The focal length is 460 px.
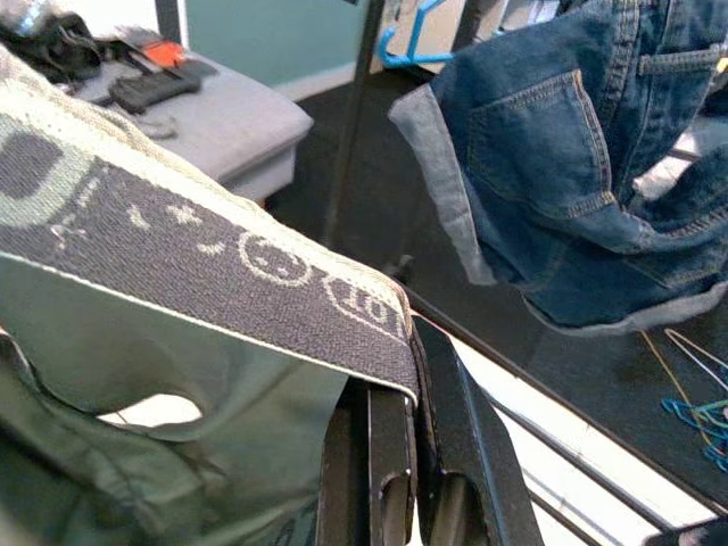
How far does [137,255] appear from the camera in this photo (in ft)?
0.22

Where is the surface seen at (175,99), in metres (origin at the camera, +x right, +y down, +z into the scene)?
(-0.387, -0.341, 0.935)

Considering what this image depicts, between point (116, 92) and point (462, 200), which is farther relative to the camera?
point (116, 92)

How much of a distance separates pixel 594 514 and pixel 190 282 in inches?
38.88

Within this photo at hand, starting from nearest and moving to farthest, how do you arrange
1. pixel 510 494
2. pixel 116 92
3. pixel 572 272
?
pixel 510 494 < pixel 572 272 < pixel 116 92

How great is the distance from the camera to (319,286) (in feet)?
0.26

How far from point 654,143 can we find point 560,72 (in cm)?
10.3

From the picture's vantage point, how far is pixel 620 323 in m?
0.47

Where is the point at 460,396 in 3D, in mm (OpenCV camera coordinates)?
(15, 21, 74)

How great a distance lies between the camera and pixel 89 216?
2.62 inches

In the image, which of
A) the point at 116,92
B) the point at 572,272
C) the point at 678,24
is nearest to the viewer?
the point at 678,24

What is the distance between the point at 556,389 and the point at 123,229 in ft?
3.52

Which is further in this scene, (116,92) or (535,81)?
(116,92)

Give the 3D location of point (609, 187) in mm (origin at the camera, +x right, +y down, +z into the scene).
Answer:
(194, -63, 364)

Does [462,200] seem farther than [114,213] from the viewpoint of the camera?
Yes

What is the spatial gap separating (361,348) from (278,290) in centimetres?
1.6

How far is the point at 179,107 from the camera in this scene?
0.92 m

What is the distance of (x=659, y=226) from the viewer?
1.319 ft

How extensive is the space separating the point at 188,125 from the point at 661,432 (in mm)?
1143

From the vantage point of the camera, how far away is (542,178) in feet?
1.20

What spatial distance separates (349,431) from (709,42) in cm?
39.2

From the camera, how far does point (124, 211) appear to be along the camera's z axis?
0.229 ft

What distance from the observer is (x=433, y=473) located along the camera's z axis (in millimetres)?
66
